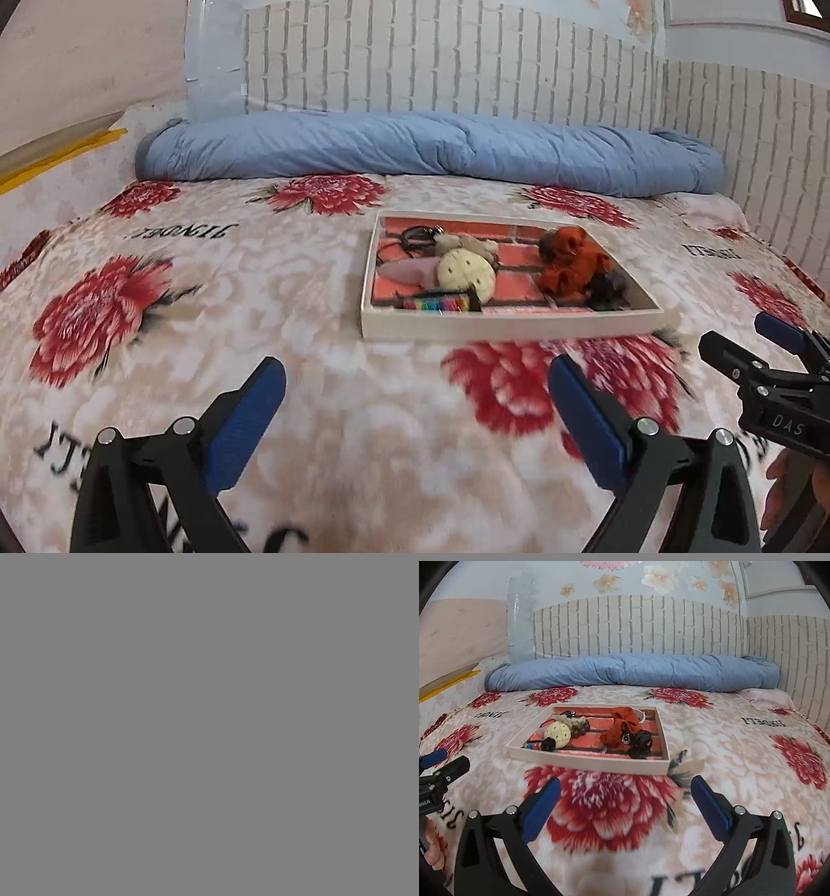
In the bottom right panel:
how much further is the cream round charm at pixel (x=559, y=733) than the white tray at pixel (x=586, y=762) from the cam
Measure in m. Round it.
0.05

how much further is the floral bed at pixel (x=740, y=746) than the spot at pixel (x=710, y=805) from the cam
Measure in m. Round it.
0.24

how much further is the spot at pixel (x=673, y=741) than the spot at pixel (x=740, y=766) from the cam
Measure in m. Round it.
0.10

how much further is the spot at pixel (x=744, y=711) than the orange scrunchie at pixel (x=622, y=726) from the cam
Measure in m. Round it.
0.23

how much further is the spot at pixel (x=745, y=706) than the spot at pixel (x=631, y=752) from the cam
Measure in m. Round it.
0.26

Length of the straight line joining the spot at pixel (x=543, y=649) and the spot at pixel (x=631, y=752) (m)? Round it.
1.25

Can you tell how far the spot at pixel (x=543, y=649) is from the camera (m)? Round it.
1.07

